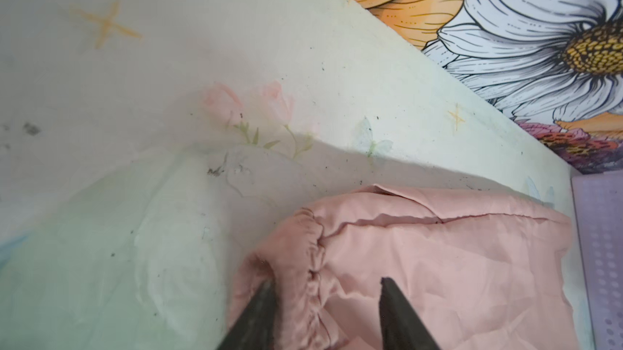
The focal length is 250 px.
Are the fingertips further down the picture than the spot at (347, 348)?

No.

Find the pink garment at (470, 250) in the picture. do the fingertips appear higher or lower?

Lower.

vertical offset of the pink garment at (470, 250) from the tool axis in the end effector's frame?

Down 0.111m.

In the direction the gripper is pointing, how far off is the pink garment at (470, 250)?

About 0.125m.

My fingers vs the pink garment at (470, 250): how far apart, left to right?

Right 0.151m.

